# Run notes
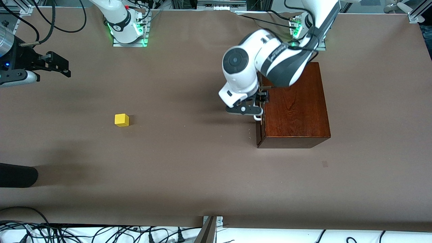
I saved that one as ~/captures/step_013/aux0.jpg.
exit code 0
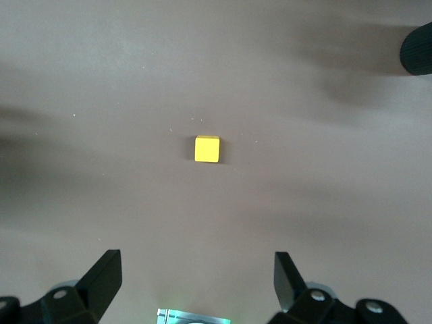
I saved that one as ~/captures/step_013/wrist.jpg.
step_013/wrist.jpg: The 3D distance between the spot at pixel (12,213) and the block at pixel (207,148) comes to 519 mm.
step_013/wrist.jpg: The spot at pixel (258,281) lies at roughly 669 mm from the camera.
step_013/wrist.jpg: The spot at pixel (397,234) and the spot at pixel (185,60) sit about 649 mm from each other.
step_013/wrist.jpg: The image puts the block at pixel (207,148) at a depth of 542 mm.
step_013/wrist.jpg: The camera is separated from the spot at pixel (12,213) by 639 mm.
